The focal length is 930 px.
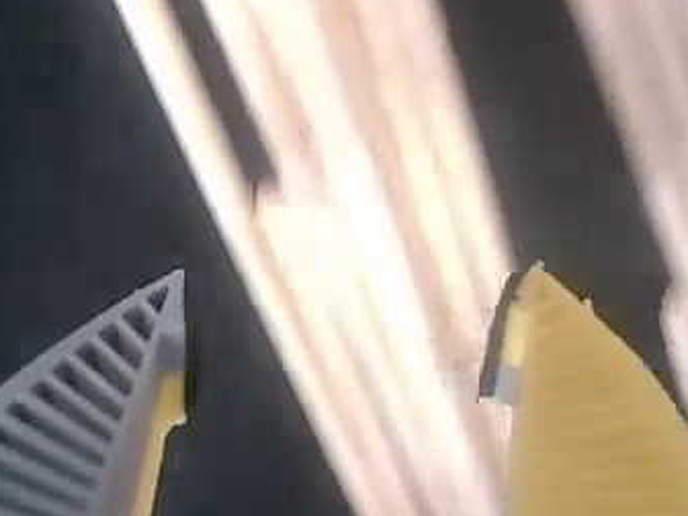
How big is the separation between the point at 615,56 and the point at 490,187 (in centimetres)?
2.8

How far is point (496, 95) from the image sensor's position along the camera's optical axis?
0.138m

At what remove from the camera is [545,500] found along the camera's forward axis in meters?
0.092

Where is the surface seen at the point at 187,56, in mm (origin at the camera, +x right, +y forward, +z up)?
(-23, 132, 29)

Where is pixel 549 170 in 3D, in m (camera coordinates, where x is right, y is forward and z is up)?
(0.032, 0.147, 0.014)

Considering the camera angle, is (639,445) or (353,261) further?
(353,261)

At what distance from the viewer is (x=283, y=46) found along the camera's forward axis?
0.132 m

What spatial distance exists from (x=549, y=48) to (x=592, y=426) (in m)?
0.056

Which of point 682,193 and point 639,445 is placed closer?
point 639,445

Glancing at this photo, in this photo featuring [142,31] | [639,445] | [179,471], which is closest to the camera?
[639,445]

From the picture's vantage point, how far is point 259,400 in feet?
0.587

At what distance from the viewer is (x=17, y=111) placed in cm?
13.8

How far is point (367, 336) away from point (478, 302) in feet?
0.068

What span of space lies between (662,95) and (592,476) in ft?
0.218

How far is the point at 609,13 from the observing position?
0.426ft

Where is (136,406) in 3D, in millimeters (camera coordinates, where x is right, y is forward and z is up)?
(-23, 105, -17)

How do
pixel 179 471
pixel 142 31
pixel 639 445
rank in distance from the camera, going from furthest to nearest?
1. pixel 179 471
2. pixel 142 31
3. pixel 639 445

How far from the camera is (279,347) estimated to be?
0.170 meters

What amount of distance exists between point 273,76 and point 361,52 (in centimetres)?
1.3

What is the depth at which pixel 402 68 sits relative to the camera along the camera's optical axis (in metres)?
0.134

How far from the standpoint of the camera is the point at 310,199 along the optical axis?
149 mm
